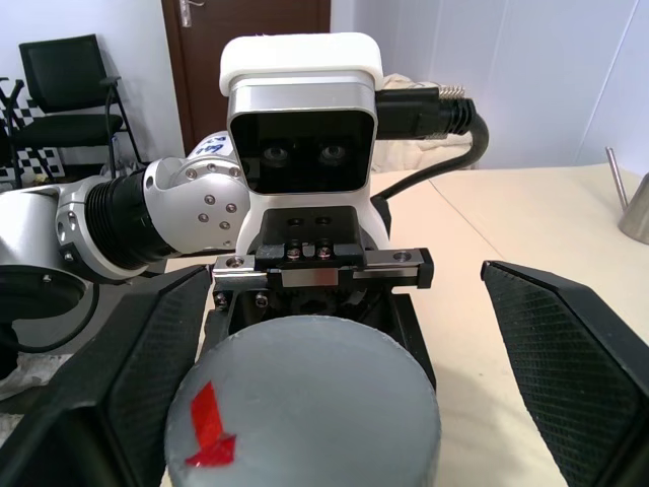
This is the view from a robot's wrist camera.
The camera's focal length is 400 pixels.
<question>What depth would a depth sensor at the camera report for the lid at pixel [305, 407] in centimeters? Leave out the unit.</question>
<answer>6.8</answer>
<question>Please tell me the depth of the point at [210, 168] as seen from the camera. (Unit: centimeters) Leave out the unit.</question>
<answer>20.4</answer>
<question>How far would I have to move to get from the lid at pixel [305, 407] to the point at [232, 431] in a straight line in centimeters? Leave out the unit.</question>
<answer>1.3</answer>
<question>Say which is nearer to the lens: the point at [232, 431] or the point at [409, 324].</question>
<answer>point at [232, 431]</answer>
<question>How far away from the viewer does the point at [471, 239] sit in centimeters? Leave out the unit.</question>
<answer>50.7</answer>
